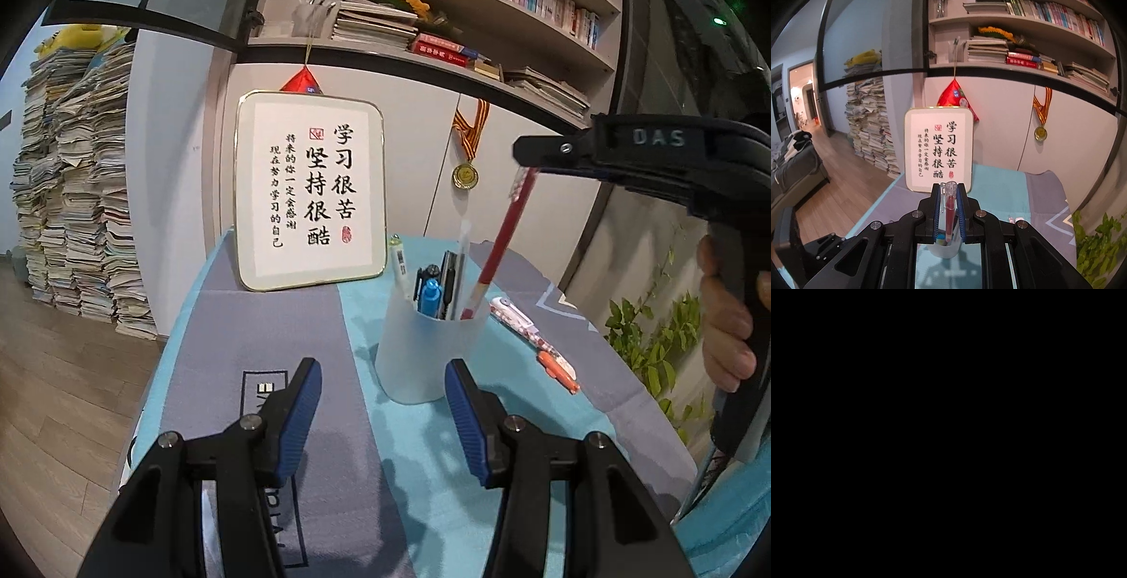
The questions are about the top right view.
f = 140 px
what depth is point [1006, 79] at Looking through the camera, point [1006, 79] is about 46.9 cm away.
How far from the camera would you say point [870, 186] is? Point [870, 186] sits 108.1 cm from the camera.
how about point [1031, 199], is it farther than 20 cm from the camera Yep.
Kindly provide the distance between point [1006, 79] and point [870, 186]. The distance from point [1006, 79] to point [870, 186] is 127.9 cm.
